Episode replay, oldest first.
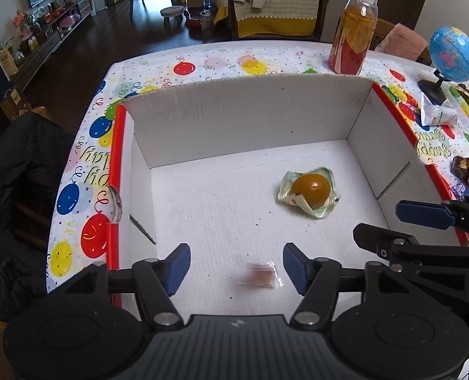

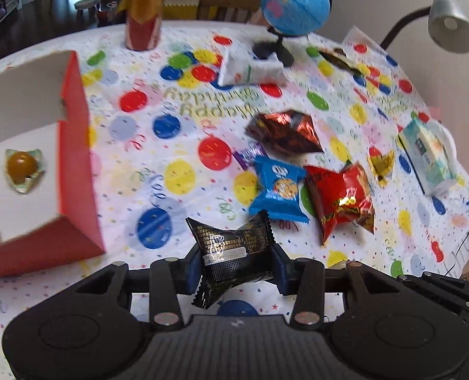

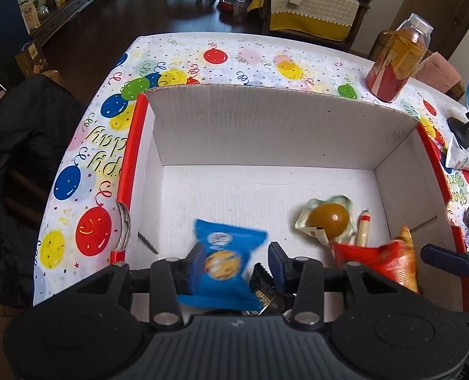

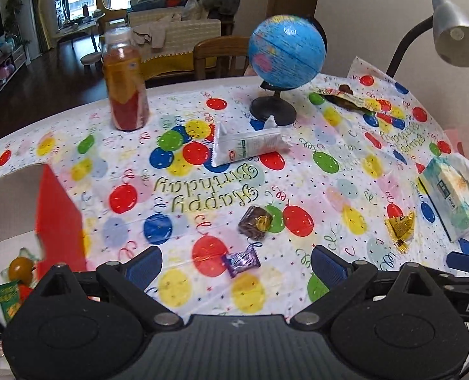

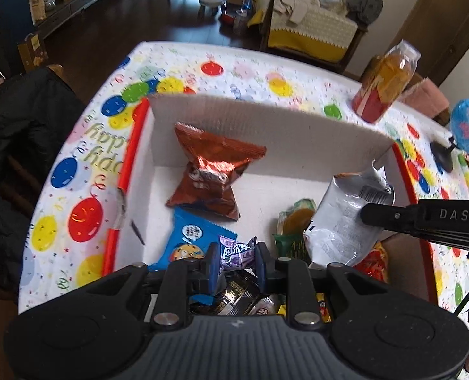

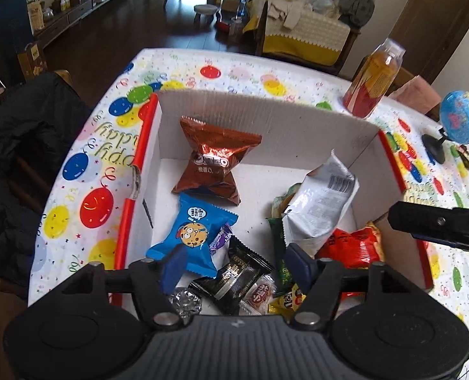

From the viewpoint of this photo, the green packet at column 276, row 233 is 0.254 meters away.
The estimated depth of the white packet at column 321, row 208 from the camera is 0.234 meters.
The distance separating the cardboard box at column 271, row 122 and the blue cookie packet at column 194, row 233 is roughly 0.150 meters.
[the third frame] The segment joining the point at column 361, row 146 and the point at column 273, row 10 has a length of 1.755 meters.
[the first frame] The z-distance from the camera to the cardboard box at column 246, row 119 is 0.255 meters.
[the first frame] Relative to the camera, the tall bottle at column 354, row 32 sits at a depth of 0.325 meters.
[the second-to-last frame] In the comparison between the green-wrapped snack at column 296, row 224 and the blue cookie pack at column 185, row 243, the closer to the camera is the blue cookie pack.
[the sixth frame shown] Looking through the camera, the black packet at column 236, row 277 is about 0.217 meters away.
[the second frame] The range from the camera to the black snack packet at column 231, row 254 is 0.135 meters.
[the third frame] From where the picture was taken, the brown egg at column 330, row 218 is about 0.223 meters away.
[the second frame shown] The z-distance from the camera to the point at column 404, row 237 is 0.323 meters.
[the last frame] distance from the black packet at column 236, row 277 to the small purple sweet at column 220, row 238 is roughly 0.041 meters
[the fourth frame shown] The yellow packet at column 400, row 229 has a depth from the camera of 0.302 meters.
